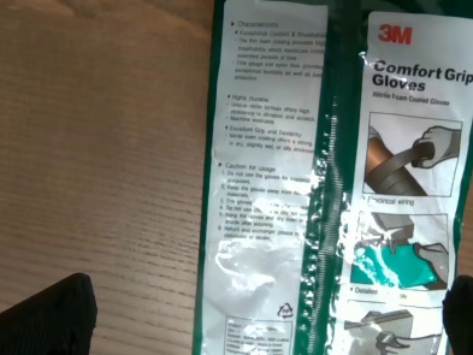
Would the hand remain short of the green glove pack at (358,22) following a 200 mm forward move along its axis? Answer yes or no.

No

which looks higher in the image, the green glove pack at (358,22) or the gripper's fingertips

The green glove pack at (358,22)

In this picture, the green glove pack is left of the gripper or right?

Right

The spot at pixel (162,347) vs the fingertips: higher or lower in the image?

Lower

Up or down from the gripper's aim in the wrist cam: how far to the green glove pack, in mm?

Up 50 mm

